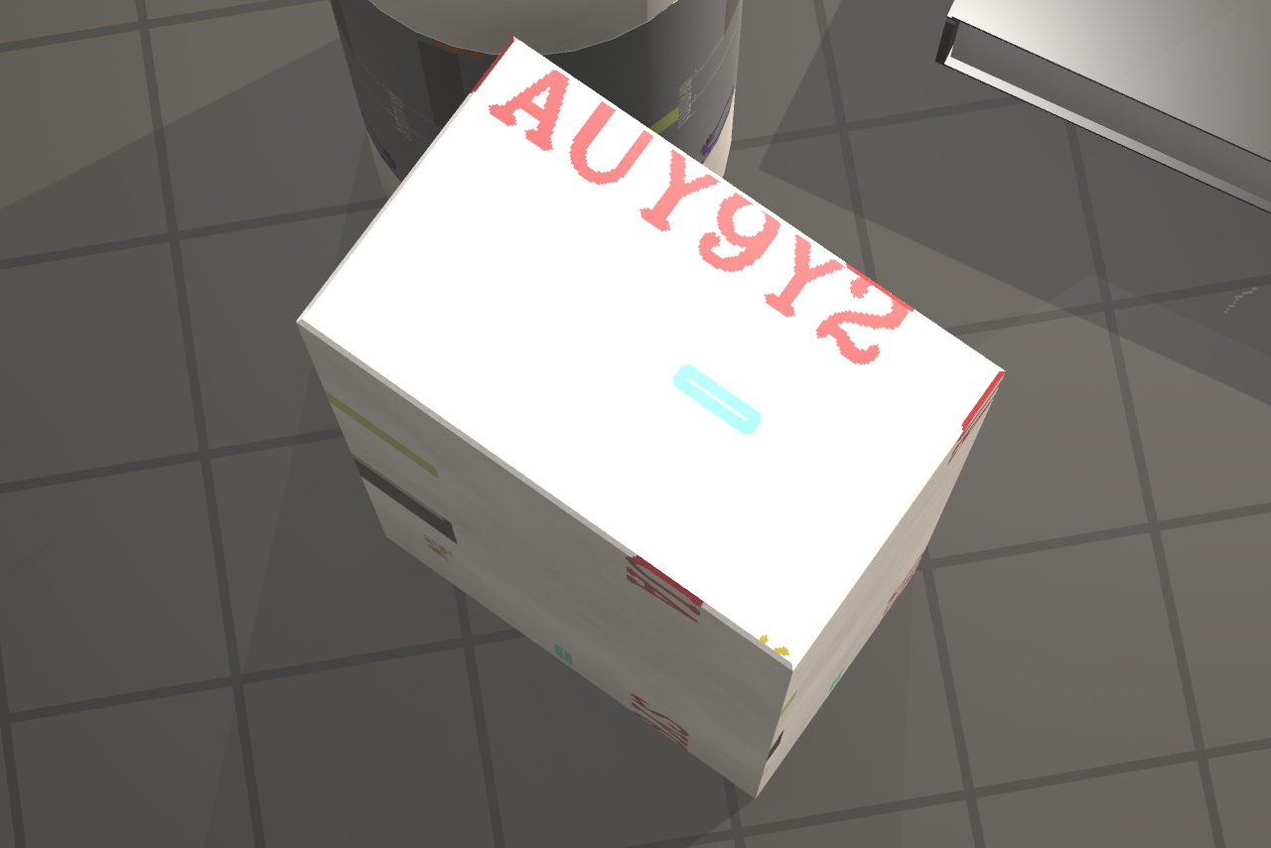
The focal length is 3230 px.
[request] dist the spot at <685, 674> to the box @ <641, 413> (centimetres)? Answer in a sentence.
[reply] The straight-line distance between the spot at <685, 674> and the box @ <641, 413> is 8.2 centimetres.
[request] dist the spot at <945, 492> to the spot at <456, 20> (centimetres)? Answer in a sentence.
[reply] The straight-line distance between the spot at <945, 492> and the spot at <456, 20> is 12.0 centimetres.
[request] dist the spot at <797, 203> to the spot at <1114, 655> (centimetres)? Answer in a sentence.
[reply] The straight-line distance between the spot at <797, 203> and the spot at <1114, 655> is 11.4 centimetres.
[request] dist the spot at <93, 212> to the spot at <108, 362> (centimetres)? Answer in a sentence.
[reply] The straight-line distance between the spot at <93, 212> and the spot at <108, 362> is 3.3 centimetres.
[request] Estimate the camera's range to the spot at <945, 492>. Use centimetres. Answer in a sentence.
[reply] In this image, the depth of the spot at <945, 492> is roughly 55.7 centimetres.
